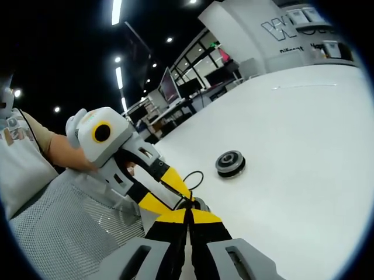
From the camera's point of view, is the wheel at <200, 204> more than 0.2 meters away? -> nope
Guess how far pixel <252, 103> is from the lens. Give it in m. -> I'd say 0.352 meters.
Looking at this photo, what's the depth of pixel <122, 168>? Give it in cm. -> Close to 14.9 centimeters.
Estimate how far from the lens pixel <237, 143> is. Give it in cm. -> It's 22.3 centimeters away.
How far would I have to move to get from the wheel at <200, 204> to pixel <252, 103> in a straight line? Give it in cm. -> Around 36.8 centimeters, point to point.
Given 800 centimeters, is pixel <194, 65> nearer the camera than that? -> yep
